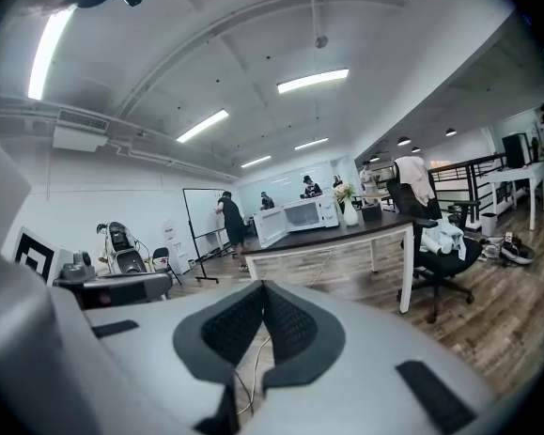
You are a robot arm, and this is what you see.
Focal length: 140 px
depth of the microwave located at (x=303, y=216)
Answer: 121.9 cm
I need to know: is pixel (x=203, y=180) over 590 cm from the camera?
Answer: nope
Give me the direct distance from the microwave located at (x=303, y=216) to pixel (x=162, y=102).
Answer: 359.1 cm
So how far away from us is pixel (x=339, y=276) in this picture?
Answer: 166.7 cm
